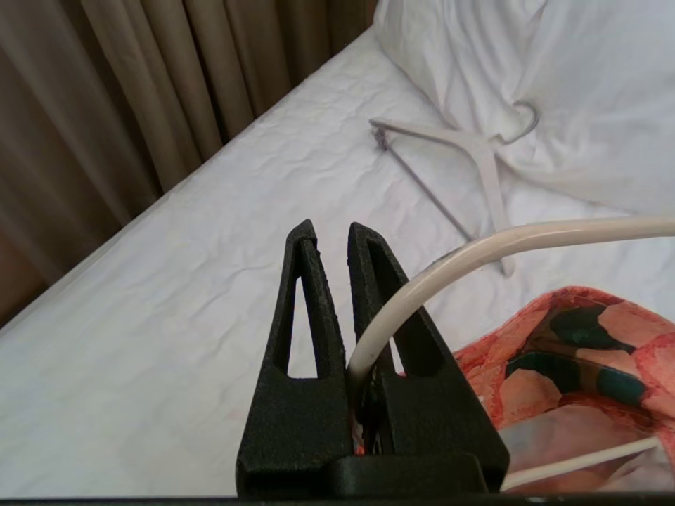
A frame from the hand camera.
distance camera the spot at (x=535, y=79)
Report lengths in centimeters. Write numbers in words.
eighty centimetres
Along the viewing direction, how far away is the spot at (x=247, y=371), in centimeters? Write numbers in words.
sixty-five centimetres
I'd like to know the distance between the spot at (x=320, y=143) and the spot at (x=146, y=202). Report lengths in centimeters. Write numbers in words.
ninety-six centimetres
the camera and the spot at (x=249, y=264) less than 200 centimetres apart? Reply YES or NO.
YES
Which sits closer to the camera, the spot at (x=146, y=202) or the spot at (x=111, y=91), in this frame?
the spot at (x=111, y=91)
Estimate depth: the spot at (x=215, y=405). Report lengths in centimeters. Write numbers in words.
sixty-one centimetres
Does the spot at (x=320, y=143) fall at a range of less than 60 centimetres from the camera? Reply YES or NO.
NO
